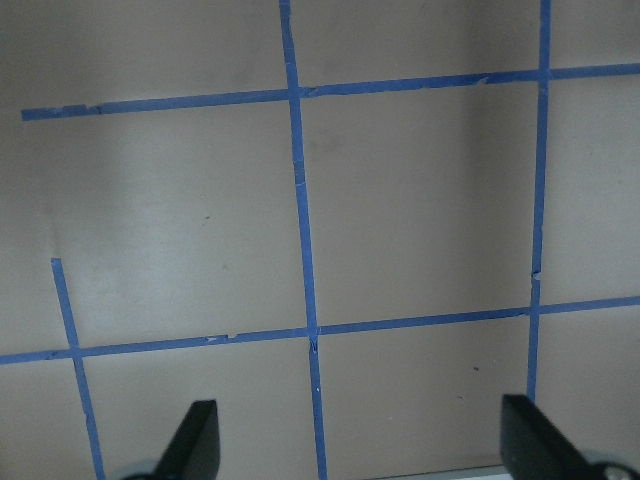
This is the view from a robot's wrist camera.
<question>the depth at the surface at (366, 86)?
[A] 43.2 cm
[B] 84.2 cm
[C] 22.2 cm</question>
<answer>[A]</answer>
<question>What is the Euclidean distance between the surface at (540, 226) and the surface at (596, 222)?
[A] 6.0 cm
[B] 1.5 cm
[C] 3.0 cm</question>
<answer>[A]</answer>
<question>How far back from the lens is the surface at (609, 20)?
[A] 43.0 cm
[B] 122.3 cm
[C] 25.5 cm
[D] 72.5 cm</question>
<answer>[A]</answer>
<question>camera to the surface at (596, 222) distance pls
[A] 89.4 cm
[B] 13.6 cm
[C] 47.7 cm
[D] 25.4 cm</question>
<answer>[C]</answer>
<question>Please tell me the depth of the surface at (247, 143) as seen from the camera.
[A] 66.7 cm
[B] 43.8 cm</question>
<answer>[B]</answer>
